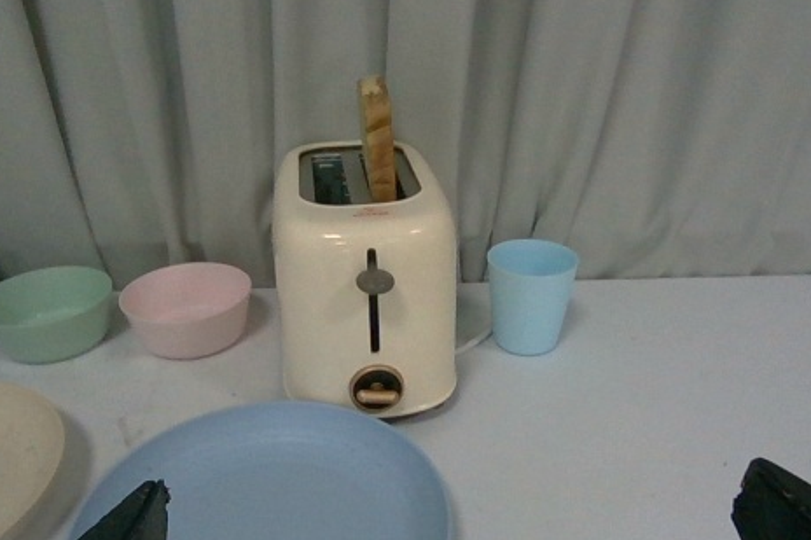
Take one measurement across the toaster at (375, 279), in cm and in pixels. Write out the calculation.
Real span ~ 12.6 cm
Edge pixels: (277, 279), (455, 279)
Apparent span = 455 - 277 = 178 px
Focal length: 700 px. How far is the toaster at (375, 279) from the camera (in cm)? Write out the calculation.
Depth = focal length * real span / apparent span = 700 * 12.6 / 178 = 49.6 cm
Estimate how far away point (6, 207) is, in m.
0.66
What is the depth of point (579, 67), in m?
0.59
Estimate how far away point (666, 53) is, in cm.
59.4
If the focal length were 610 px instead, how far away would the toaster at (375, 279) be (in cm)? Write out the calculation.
Depth = focal length * real span / apparent span = 610 * 12.6 / 178 = 43.2 cm
